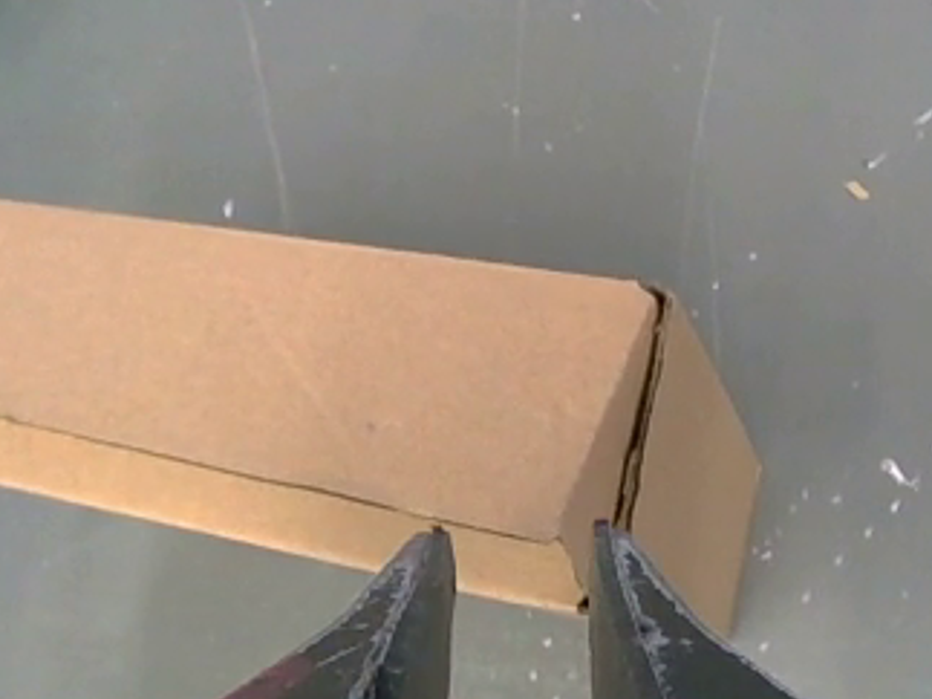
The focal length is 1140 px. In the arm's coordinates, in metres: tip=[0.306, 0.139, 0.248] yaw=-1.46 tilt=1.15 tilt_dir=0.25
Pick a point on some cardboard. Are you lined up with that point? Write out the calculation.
Cardboard: at (301, 397)
Where the gripper would land, going straight down: (576, 576)
Offset right in the picture ≈ -0.050 m
Offset up in the picture ≈ 0.033 m
Picture right, in the arm's axes = (cos(yaw), sin(yaw)) = (cos(-1.46), sin(-1.46)) = (0.111, -0.994)
Picture up, in the arm's axes = (-sin(yaw), cos(yaw)) = (0.994, 0.111)
Move = offset right × picture right + offset up × picture up = -0.050 × (0.111, -0.994) + 0.033 × (0.994, 0.111) = (0.027, 0.053) m
Target = tip + move = (0.306, 0.139) + (0.027, 0.053) = (0.333, 0.192) m
Distance to move = √(0.027² + 0.053²) = 0.059 m
Lined up (within 0.02 m)? 0.059 ≥ 0.02, so no
